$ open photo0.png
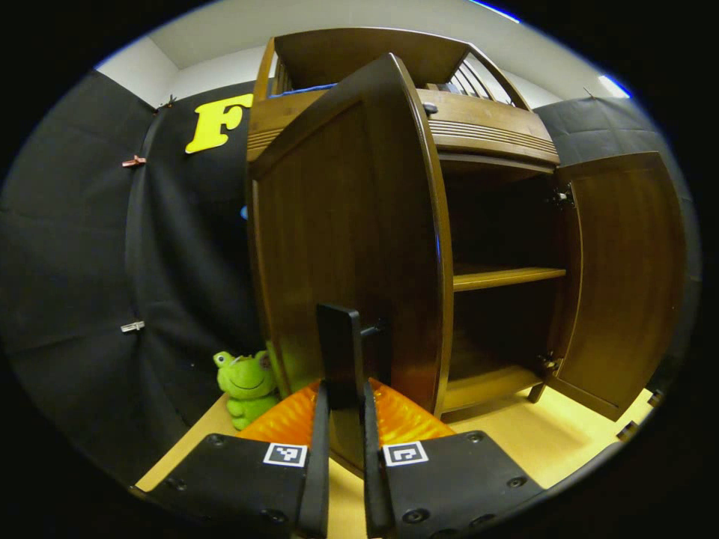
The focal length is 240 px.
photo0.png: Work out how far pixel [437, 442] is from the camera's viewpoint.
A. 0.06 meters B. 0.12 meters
A

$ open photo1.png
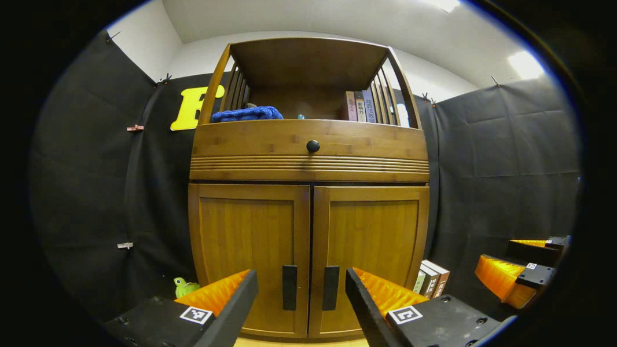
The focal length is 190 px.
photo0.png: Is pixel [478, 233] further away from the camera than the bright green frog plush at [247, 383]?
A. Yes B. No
A

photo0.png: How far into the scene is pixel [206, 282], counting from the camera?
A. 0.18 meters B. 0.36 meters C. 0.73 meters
C

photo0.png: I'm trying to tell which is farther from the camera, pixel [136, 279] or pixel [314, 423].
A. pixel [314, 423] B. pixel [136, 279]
B

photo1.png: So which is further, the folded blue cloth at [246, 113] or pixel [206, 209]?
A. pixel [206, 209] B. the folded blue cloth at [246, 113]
B

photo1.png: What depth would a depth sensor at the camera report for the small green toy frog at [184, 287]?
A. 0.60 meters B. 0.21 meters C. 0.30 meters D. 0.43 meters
D

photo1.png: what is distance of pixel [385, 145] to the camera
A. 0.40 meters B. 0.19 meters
A

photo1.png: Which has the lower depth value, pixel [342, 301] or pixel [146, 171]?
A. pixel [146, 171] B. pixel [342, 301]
B

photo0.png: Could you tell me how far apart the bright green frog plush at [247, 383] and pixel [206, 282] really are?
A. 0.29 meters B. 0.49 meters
B

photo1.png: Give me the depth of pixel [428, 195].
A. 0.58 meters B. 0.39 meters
B

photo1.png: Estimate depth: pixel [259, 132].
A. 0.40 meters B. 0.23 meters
A

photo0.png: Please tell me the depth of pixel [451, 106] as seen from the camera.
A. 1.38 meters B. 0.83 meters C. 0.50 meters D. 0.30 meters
D

